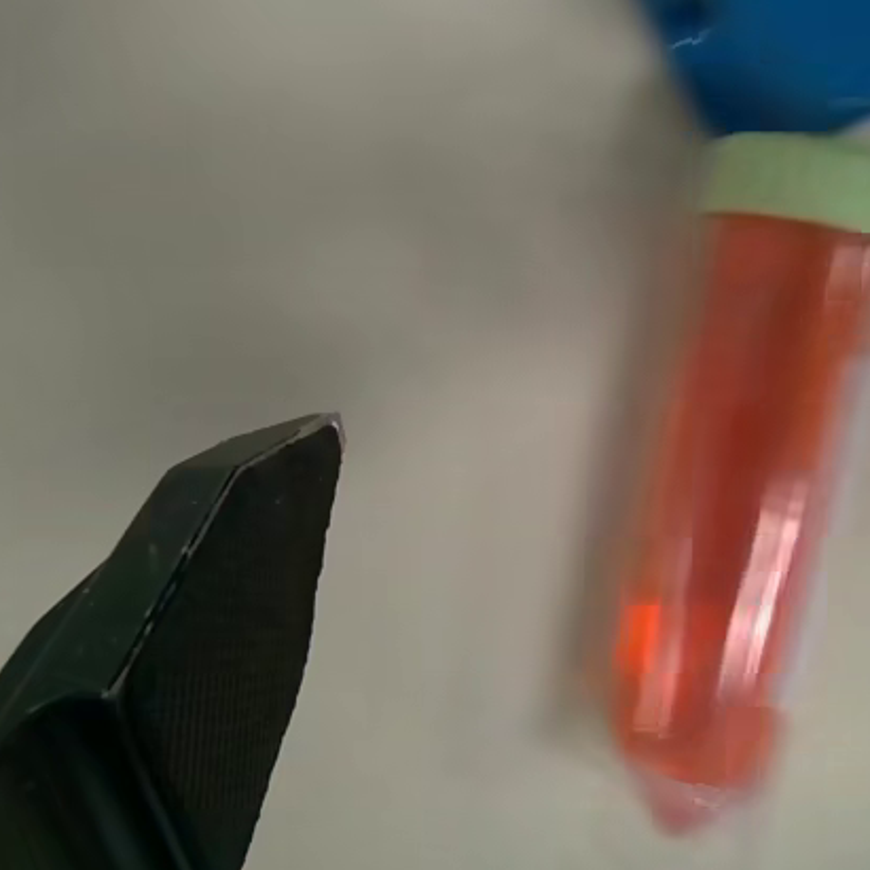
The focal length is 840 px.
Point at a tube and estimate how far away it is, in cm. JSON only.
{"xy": [748, 496], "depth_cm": 13.1}
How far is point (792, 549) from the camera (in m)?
0.133
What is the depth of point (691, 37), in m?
0.136
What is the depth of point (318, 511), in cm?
9.1
